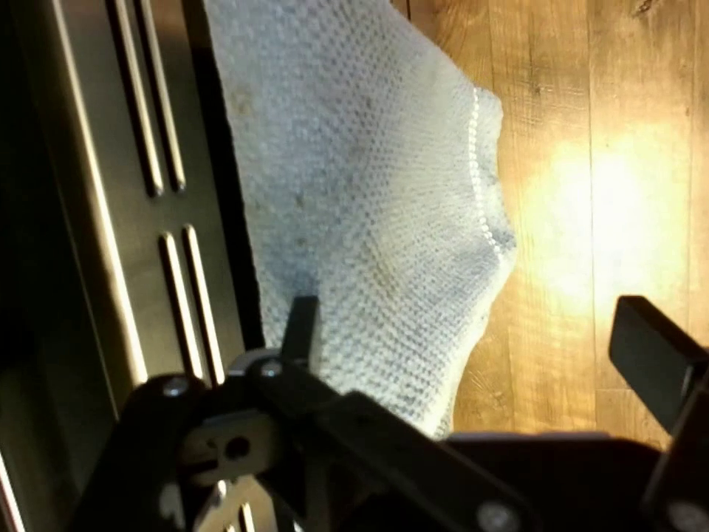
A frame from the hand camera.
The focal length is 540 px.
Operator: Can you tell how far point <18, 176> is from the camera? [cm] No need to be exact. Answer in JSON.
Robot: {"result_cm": 14}
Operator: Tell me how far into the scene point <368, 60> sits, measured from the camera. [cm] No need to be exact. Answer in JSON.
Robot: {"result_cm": 18}
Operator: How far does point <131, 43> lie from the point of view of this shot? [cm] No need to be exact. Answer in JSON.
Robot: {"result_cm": 18}
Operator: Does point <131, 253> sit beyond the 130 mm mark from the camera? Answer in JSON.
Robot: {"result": true}
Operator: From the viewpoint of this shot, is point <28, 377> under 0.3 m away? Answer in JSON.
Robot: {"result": true}
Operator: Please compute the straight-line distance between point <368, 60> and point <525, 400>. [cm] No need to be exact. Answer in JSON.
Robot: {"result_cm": 101}
